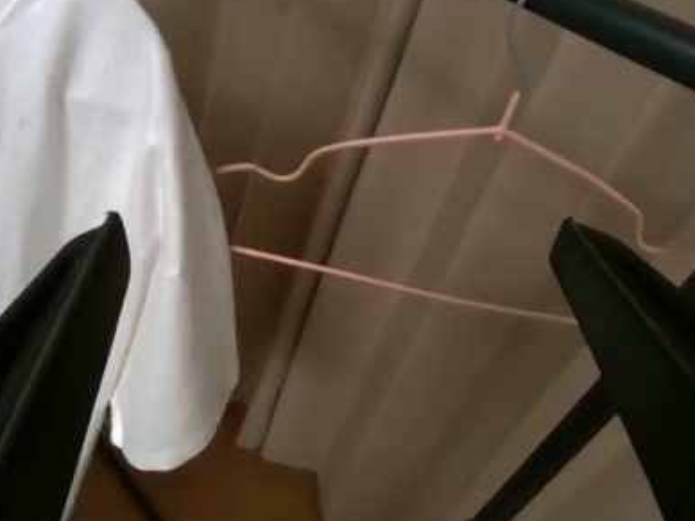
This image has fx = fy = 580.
<question>Of pixel [369, 486] and pixel [525, 201], which sits deeper in the scene?</question>
<answer>Pixel [369, 486].</answer>
<question>Quick one: depth of pixel [427, 459]?</question>
<answer>Around 108.5 cm.</answer>
<question>Estimate how far pixel [525, 201] lies from pixel [427, 459] in the physical scene.</question>
<answer>Around 55.5 cm.</answer>
